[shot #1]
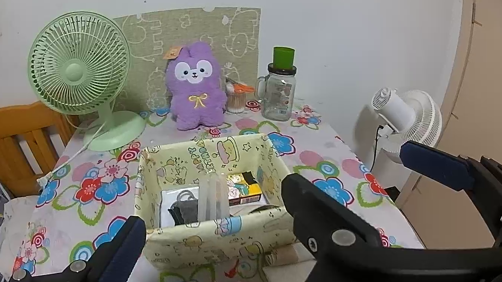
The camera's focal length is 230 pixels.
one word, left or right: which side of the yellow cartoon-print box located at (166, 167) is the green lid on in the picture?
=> right
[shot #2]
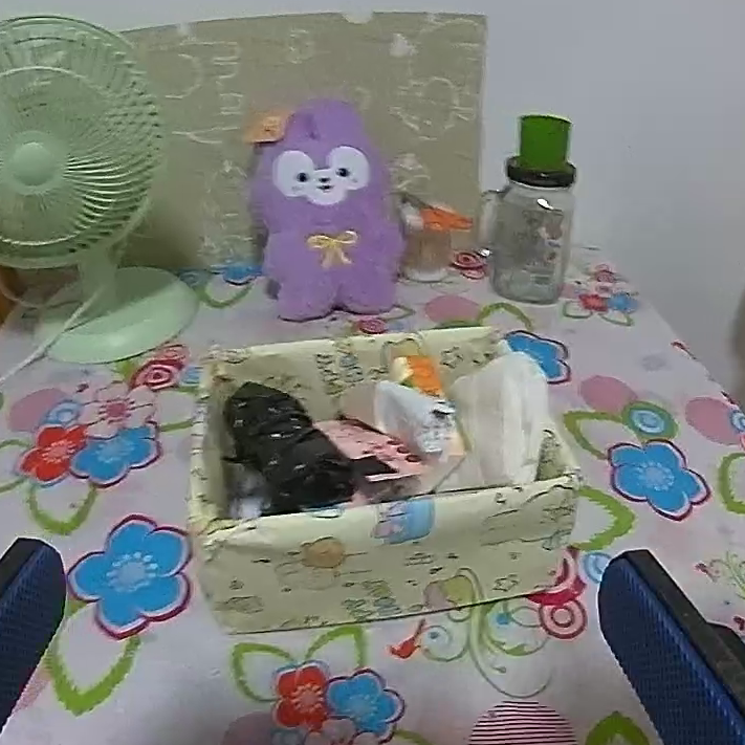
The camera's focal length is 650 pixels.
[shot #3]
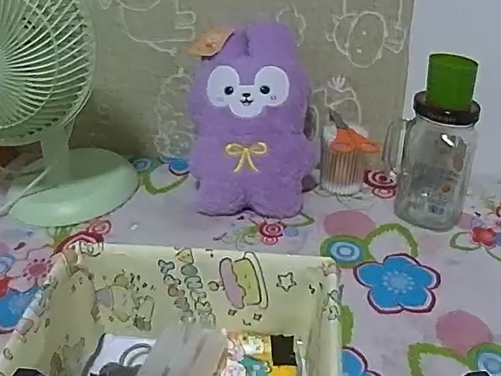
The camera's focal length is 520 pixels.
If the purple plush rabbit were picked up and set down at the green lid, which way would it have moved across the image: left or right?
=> right
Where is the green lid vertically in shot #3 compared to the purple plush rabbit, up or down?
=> up
